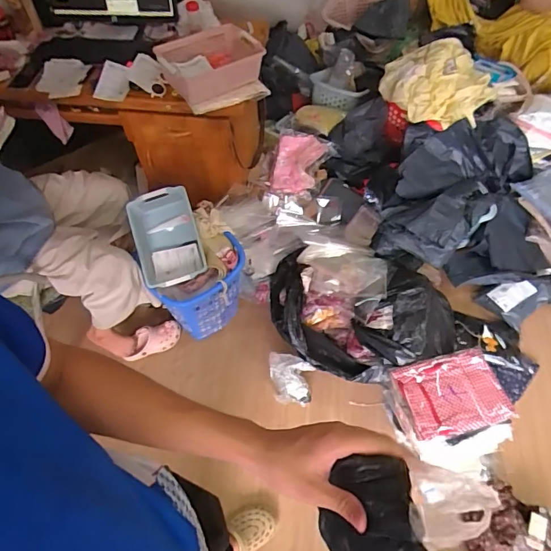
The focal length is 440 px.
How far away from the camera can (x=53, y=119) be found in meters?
1.549

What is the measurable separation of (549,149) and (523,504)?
56.64 inches

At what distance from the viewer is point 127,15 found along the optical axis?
152.4 cm

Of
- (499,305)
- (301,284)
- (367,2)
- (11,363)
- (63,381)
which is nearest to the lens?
(11,363)

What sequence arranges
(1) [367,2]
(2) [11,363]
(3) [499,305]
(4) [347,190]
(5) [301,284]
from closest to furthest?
(2) [11,363] < (5) [301,284] < (3) [499,305] < (4) [347,190] < (1) [367,2]

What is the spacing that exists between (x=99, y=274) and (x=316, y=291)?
0.703 metres

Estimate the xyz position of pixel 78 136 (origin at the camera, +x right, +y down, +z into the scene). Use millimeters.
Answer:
(-779, -548, 1727)

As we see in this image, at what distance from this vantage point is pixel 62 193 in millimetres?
1441

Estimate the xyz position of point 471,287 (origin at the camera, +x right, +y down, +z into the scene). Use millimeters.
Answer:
(784, 46, 1742)

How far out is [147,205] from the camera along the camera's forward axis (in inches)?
56.86

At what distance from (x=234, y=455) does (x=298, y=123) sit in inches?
70.66

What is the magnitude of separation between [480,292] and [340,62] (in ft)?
4.167

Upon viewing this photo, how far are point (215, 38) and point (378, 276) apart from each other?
96.2 cm

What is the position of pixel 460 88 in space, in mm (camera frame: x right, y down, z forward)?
(696, -703, 1642)

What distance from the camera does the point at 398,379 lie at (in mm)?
1325

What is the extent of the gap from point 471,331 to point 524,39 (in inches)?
61.85

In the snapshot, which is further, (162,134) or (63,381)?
(162,134)

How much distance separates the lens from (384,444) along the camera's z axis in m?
0.399

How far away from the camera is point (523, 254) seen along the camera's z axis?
1.791 m

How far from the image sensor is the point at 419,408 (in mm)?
1265

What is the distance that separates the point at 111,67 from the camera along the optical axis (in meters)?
1.451

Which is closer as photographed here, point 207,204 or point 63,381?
point 63,381
